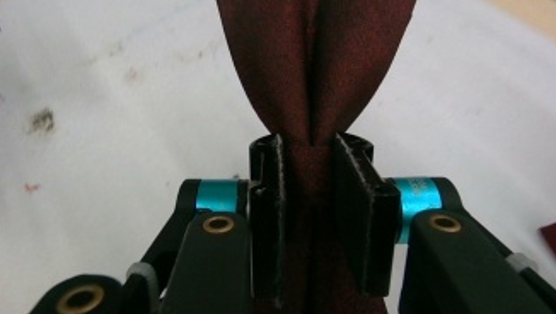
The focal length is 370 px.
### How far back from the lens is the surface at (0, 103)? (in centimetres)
Maybe 28.1cm.

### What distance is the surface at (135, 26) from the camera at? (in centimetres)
The camera is 31.4cm from the surface at (135, 26).

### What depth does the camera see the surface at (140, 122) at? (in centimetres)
Roughly 26.2cm from the viewpoint.

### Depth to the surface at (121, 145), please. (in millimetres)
It's 252mm away.

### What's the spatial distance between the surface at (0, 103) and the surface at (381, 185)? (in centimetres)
Best guess: 31.8cm.

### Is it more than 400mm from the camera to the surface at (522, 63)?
nope

